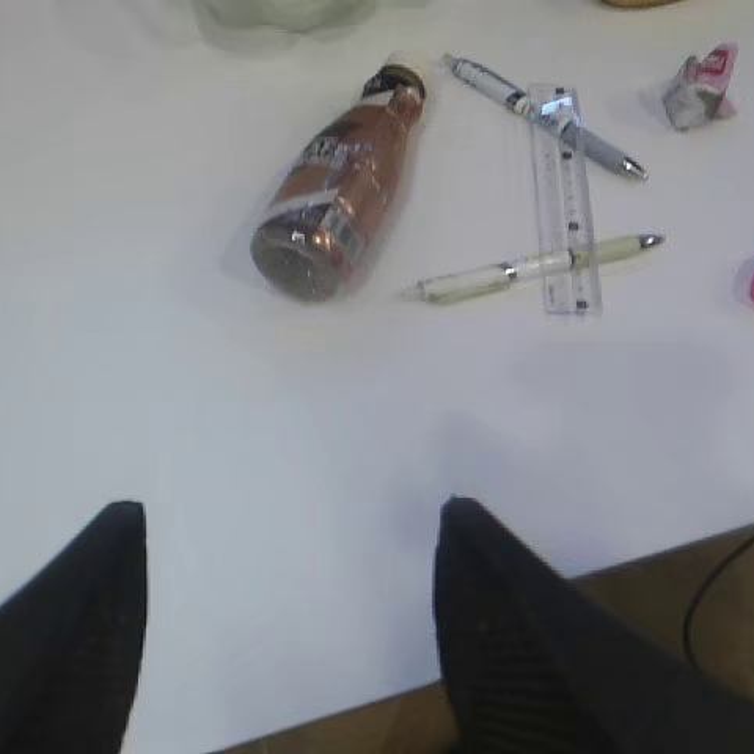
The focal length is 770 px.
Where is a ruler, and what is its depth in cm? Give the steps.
Location: (569, 267)
Opposite edges: (535, 202), (588, 197)
Size in the image = √((588 - 535)² + (202 - 197)²) = 53 px
Actual size ≈ 2.9 cm
Distance from the camera = focal length · actual size / size in the image = 770 · 2.9 / 53 = 42.1 cm
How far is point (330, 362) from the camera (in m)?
0.42
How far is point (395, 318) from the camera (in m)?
0.43
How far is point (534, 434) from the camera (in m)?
0.39
